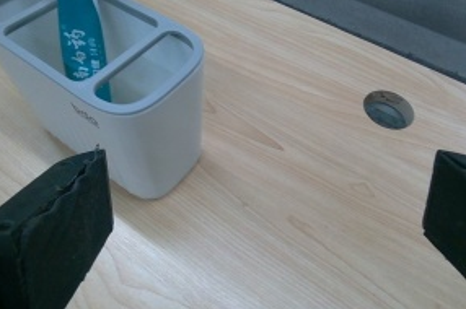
whats closer to the camera the holder or the small round grey cap
Options: the holder | the small round grey cap
Answer: the holder
How far back from the lens is the tube?
Options: 0.220 m | 0.394 m | 0.707 m | 0.123 m
Answer: 0.220 m
Is the small round grey cap's width bigger than 0.03 m?
Options: Yes | No
Answer: Yes
If you measured straight from the holder at (105, 83) to the tube at (83, 15) with a ruler, what would you get?
Options: 0.119 m | 0.076 m | 0.049 m | 0.031 m
Answer: 0.049 m
